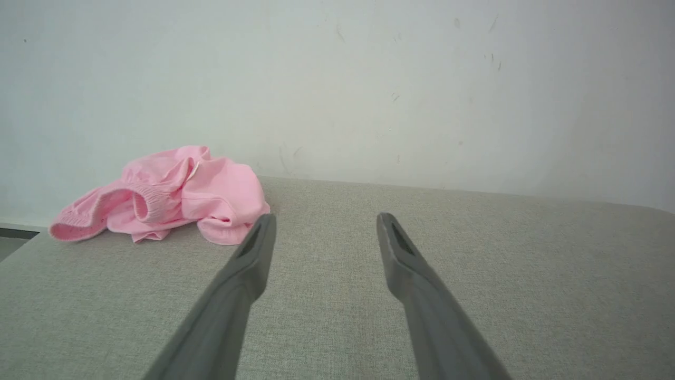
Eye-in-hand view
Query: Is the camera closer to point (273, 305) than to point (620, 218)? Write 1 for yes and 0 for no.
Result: 1
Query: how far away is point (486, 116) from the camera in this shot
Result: 0.521m.
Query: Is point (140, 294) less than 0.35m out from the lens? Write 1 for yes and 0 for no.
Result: 1
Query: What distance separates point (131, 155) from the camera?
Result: 0.613m.
